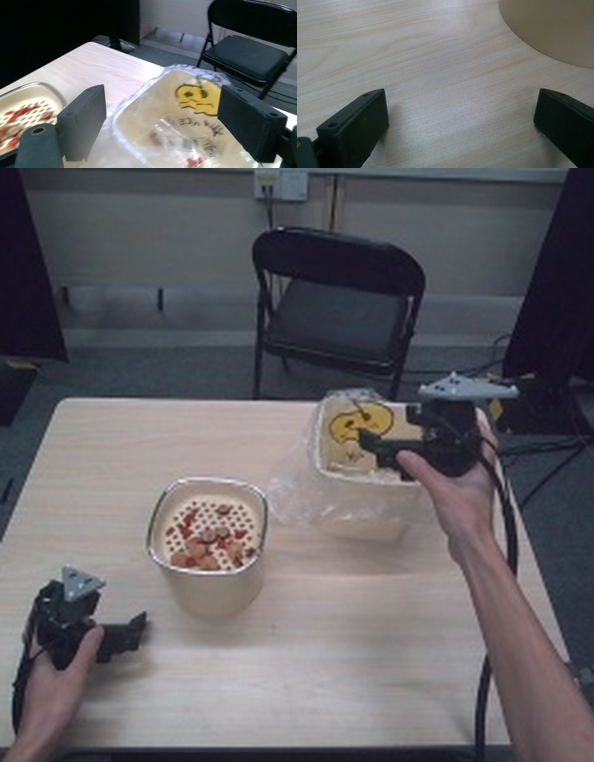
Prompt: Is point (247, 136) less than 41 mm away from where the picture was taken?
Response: no

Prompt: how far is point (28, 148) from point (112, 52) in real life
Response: roughly 575 mm

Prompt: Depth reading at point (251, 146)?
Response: roughly 74 mm

